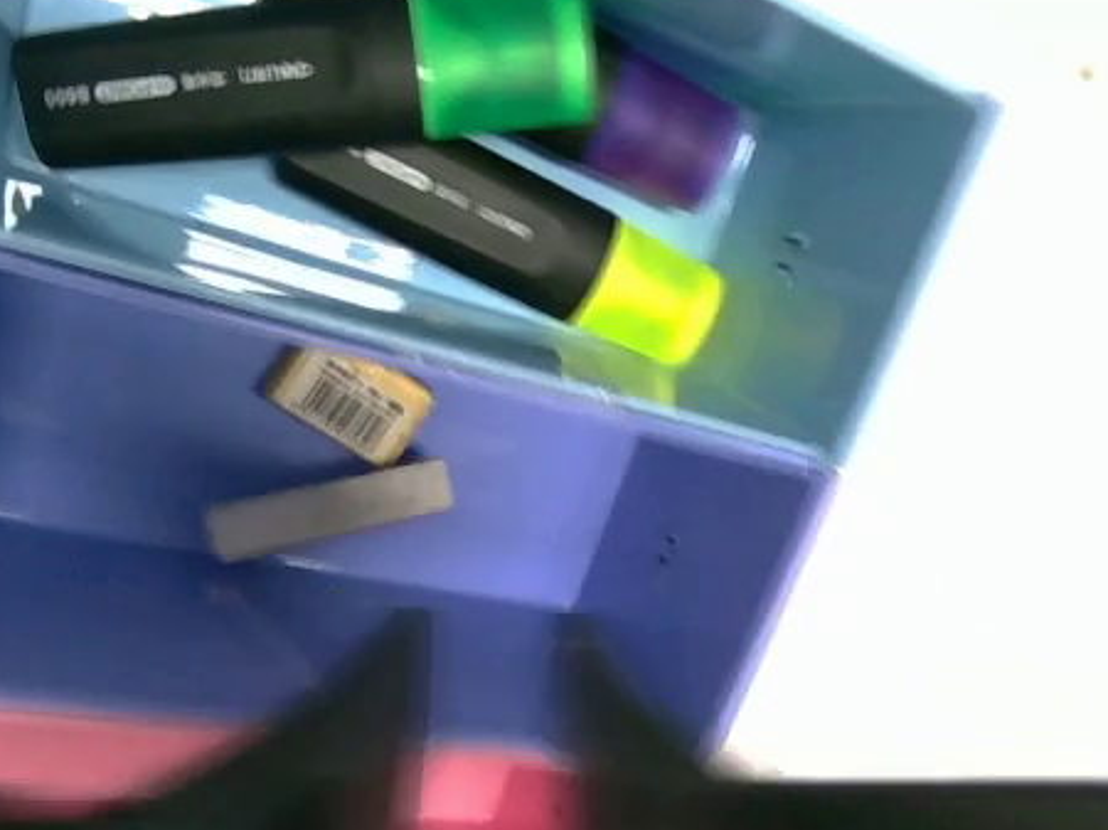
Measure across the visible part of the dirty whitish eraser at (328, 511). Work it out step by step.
True size: about 5.9 cm
Opposite edges: (209, 538), (450, 484)
Size in pixels = sqrt((450 - 209)^2 + (538 - 484)^2) = 247 px
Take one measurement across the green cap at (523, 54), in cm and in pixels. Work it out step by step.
True size: about 3.3 cm
Opposite edges: (419, 65), (595, 47)
Size in pixels = sqrt((595 - 419)^2 + (65 - 47)^2) = 177 px
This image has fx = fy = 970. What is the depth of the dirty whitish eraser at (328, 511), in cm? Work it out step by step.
Depth = focal length * true size / size in pixels = 970 * 5.9 / 247 = 23.2 cm
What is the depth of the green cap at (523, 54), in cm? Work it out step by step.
Depth = focal length * true size / size in pixels = 970 * 3.3 / 177 = 18.1 cm
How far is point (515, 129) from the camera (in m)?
0.190
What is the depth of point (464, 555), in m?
0.257
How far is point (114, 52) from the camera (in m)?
0.174
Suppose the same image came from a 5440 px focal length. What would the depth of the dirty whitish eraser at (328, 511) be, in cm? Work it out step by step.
Depth = focal length * true size / size in pixels = 5440 * 5.9 / 247 = 129.9 cm
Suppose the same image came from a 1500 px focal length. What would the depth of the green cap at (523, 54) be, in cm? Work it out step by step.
Depth = focal length * true size / size in pixels = 1500 * 3.3 / 177 = 28.0 cm
